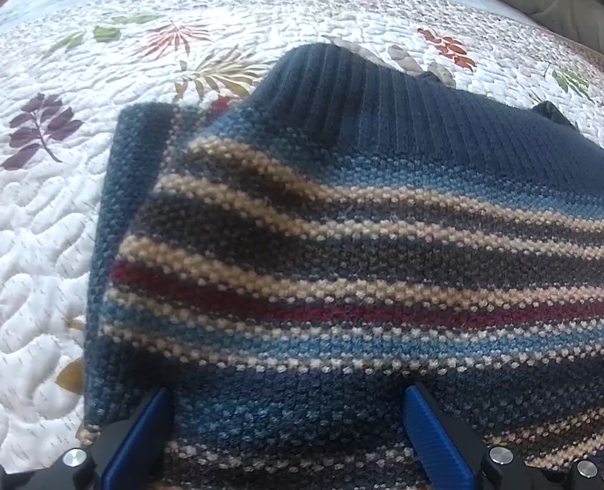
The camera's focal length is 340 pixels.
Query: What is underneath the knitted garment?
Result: A white quilt with a leaf print
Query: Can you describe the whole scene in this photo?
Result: A knitted garment with blue, tan, dark brown and red stripes lies folded on a white quilted cover printed with colourful leaves. Two blue-padded gripper fingers reach in from the bottom edge of the view, over the garment.
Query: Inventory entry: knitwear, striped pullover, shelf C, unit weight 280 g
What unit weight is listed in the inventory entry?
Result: 280 g
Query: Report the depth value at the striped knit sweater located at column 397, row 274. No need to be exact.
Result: roughly 113 millimeters
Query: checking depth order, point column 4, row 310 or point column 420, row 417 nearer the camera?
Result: point column 420, row 417
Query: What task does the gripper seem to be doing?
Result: It seems to be handling or folding a piece of clothing on a quilt.
